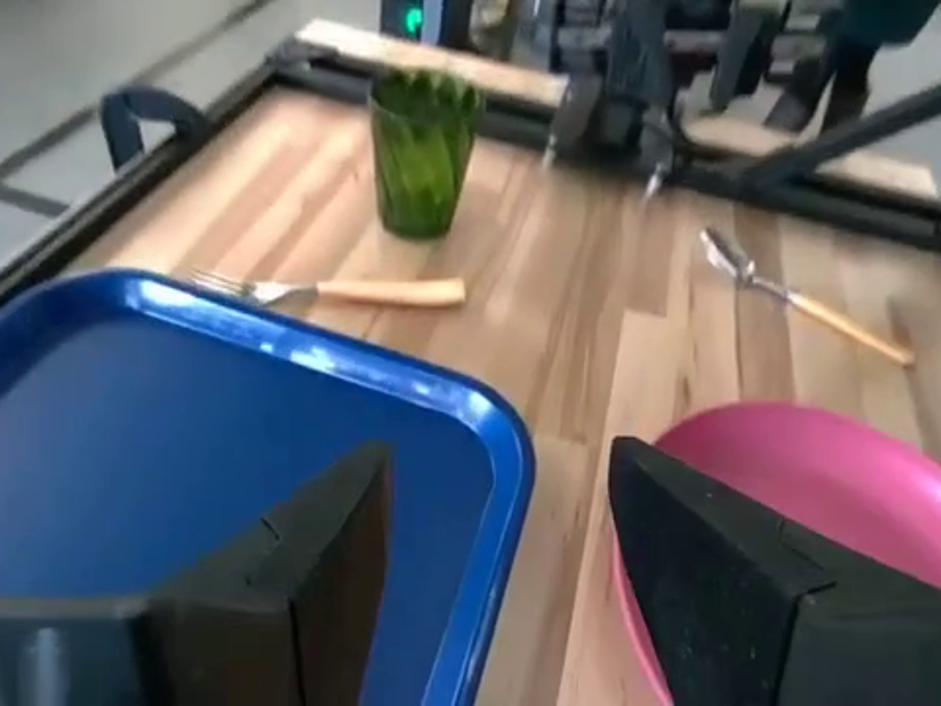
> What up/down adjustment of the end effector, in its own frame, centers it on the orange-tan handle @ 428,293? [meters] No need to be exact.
down by 0.06
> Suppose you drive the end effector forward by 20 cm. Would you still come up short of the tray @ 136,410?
yes
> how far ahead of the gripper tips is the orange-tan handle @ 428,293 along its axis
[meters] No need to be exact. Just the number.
0.37
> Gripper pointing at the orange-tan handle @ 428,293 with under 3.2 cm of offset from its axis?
no
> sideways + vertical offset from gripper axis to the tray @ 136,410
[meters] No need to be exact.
left by 0.21 / down by 0.11
